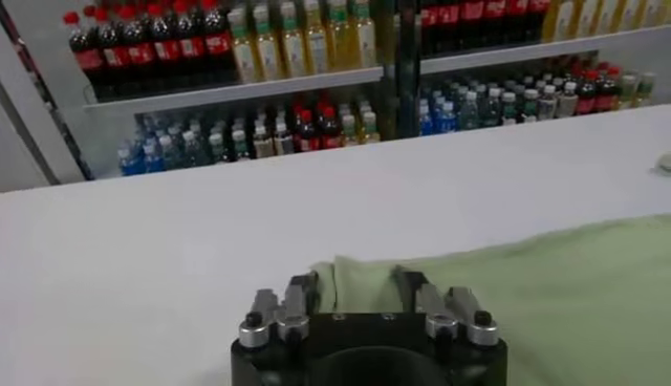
[request] How far away from the viewer does the spot at pixel 461,152 sit, in mm? Reply in plain English.
[reply] Approximately 373 mm.
[request] please estimate depth for the spot at pixel 520,181
[mm] Reply in plain English.
[reply] Roughly 320 mm.
[request] How far is the spot at pixel 176,129 from me, looking through this camera, in mm? Reply in plain English.
[reply] Estimated at 1137 mm.
[request] From where this photo was taken, how far away is the spot at pixel 133,86, in mm? Reply in plain English.
[reply] About 1010 mm from the camera.
[request] Could you estimate how far the spot at pixel 277,245 is from the camera, in mm? Reply in plain English.
[reply] I'd say 283 mm.
[request] What is the distance between the camera and the spot at pixel 485,45, in mm? Reply in plain English.
[reply] Roughly 1086 mm from the viewpoint.
[request] How far away does the spot at pixel 185,119 sit from the point where this was shot, in mm? Reply in plain English.
[reply] Depth: 1241 mm.
[request] How far apart, point to point, are the spot at pixel 461,152 and the spot at pixel 176,129, in mm? Reply in plain English.
[reply] My estimate is 1026 mm.
